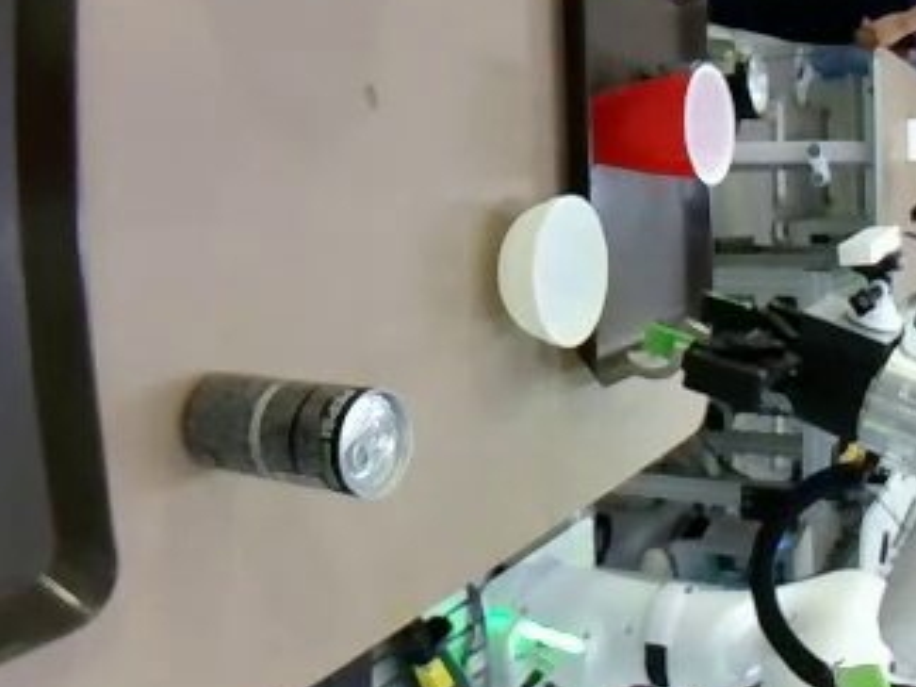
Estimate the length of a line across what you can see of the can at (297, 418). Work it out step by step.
Actual span ≈ 5.3 cm
Edge pixels: (287, 482), (303, 382)
Span in pixels = √((303 − 287)² + (482 − 382)²) = 101 px
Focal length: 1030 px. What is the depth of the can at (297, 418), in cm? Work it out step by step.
Depth = focal length × actual span ÷ span in pixels = 1030 × 5.3 ÷ 101 = 54.0 cm
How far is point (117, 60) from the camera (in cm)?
49.0
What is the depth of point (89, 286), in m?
0.491
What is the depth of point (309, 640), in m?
0.674
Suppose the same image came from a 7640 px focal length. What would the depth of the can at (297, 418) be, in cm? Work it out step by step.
Depth = focal length × actual span ÷ span in pixels = 7640 × 5.3 ÷ 101 = 400.9 cm
